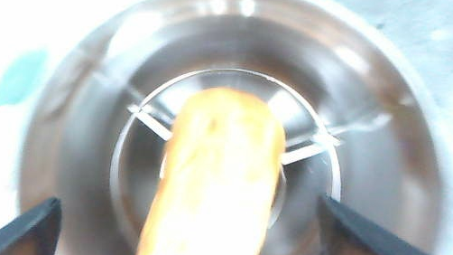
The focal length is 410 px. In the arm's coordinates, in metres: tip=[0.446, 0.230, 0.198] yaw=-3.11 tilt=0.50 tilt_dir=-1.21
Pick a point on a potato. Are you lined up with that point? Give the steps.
Potato: at (209, 199)
Going straight down, the gripper lands at: (203, 199)
Error right in the image ≈ 0.002 m
Error up in the image ≈ 0.000 m
Image right, in the arm's axes = (cos(yaw), sin(yaw)) = (cos(-3.11), sin(-3.11)) = (-1.000, -0.032)
Image up, in the arm's axes = (-sin(yaw), cos(yaw)) = (0.032, -1.000)
Move = error right × image right + error up × image up = 0.002 × (-1.000, -0.032) + 0.000 × (0.032, -1.000) = (-0.002, 0.000) m
New position = tip + move = (0.446, 0.230) + (-0.002, 0.000) = (0.444, 0.230) m
Distance to move = √((-0.002)² + 0.000²) = 0.002 m
Lined up (within 0.02 m)? 0.002 < 0.02, so yes
